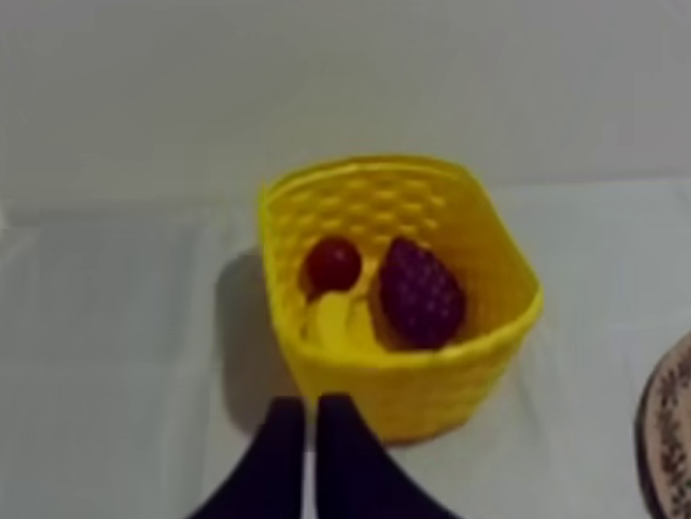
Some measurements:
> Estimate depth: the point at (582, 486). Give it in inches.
roughly 17.9 in
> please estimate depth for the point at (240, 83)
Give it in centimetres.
roughly 65.9 cm
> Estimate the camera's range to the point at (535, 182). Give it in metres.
roughly 0.747 m
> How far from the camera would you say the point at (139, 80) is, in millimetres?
roughly 646 mm
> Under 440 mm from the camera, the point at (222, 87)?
no
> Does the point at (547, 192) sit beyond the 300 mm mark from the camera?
yes
